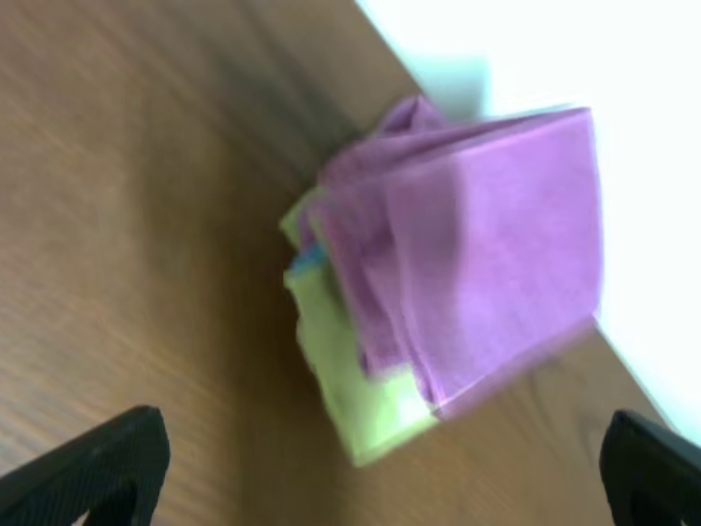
The estimated depth of the purple cloth seen at x=456, y=211 from the camera is 22cm.
Horizontally, the purple cloth seen at x=456, y=211 is offset from the gripper to the right.
